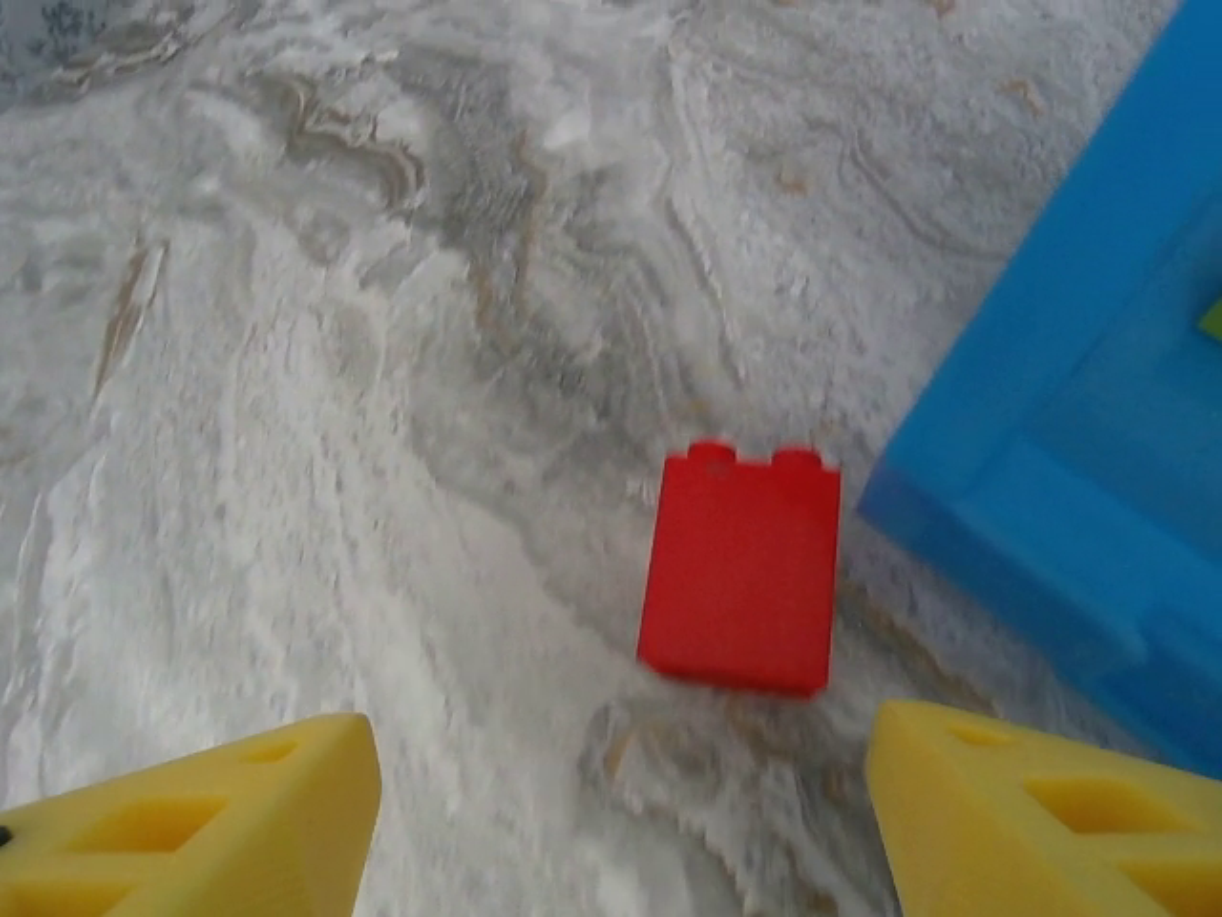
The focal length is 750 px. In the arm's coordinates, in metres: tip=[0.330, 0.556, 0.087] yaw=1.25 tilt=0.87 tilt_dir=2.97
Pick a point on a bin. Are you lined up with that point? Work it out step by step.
Bin: pixel (1070, 478)
Going straight down, the gripper lands at: (677, 758)
Error right in the picture ≈ 0.061 m
Error up in the picture ≈ 0.032 m
Picture right, in the arm's axes = (cos(yaw), sin(yaw)) = (cos(1.25), sin(1.25)) = (0.315, 0.949)
Picture up, in the arm's axes = (-sin(yaw), cos(yaw)) = (-0.949, 0.315)
Move = error right × picture right + error up × picture up = 0.061 × (0.315, 0.949) + 0.032 × (-0.949, 0.315) = (-0.011, 0.068) m
Target = tip + move = (0.330, 0.556) + (-0.011, 0.068) = (0.319, 0.624) m
Distance to move = √((-0.011)² + 0.068²) = 0.069 m
Lined up (within 0.02 m)? 0.069 ≥ 0.02, so no
